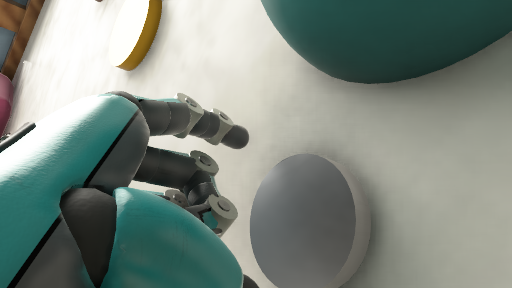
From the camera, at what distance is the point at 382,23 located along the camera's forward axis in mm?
95

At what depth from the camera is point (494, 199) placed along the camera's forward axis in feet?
0.289

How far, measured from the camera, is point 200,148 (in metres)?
0.186

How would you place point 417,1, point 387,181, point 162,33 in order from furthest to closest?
1. point 162,33
2. point 387,181
3. point 417,1

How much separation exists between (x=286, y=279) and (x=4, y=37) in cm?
80.7

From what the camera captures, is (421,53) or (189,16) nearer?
(421,53)

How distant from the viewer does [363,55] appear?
10.6 centimetres

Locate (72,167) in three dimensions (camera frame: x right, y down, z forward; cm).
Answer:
(-2.9, 0.4, 5.9)

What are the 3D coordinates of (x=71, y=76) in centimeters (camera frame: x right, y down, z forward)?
(-20.0, -7.3, 40.6)

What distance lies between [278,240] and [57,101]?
1.281 ft

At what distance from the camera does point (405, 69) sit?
106mm

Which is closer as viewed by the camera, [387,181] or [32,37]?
[387,181]

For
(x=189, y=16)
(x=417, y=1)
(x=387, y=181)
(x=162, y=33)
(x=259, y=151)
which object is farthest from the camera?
(x=162, y=33)

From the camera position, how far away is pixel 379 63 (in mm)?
107

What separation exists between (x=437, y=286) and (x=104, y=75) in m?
0.305

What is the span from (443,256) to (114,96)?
88 mm

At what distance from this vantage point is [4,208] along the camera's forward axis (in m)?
0.047

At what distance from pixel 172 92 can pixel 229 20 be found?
0.186ft

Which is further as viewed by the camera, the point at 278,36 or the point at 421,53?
the point at 278,36

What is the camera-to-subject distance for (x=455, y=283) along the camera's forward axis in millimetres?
90

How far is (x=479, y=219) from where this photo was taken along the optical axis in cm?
8.9

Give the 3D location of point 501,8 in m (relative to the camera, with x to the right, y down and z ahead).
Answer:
(0.058, -0.032, 0.088)
